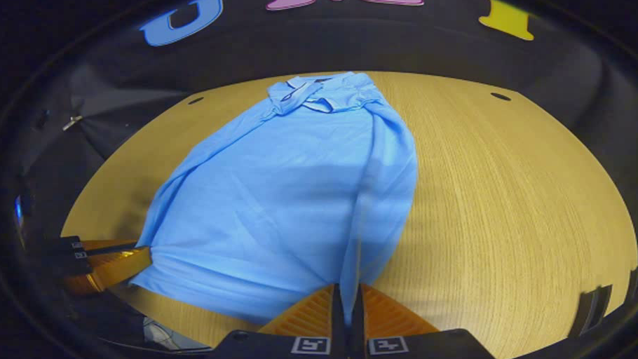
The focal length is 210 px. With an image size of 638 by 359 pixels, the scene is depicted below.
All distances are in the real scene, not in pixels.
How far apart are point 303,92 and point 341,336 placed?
0.441 metres

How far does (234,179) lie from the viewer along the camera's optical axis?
0.816 ft

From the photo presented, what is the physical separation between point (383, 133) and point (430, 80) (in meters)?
0.374

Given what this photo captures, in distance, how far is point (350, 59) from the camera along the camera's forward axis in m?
0.540

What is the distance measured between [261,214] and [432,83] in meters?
0.534

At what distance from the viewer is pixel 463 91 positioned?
39.5cm

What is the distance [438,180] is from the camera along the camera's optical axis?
202mm

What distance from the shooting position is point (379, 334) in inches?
2.55

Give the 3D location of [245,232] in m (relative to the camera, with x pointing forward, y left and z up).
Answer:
(0.187, 0.071, -0.054)

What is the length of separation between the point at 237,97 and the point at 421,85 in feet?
1.561

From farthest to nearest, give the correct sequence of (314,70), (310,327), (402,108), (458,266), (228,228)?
(314,70), (402,108), (228,228), (458,266), (310,327)

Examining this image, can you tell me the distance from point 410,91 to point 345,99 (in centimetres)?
15.5

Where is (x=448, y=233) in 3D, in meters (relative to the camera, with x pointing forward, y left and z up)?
(0.155, -0.113, -0.051)

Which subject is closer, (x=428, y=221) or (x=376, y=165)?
(x=428, y=221)

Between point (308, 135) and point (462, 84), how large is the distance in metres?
0.512

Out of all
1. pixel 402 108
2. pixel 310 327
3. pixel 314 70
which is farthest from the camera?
pixel 314 70

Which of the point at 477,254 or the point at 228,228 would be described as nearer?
the point at 477,254

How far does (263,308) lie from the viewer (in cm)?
13.2

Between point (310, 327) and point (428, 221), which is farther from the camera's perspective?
point (428, 221)

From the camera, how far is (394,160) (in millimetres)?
230

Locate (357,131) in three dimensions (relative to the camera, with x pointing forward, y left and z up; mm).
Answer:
(288, -51, 78)

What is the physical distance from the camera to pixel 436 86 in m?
0.413

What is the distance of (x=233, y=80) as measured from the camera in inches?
26.17
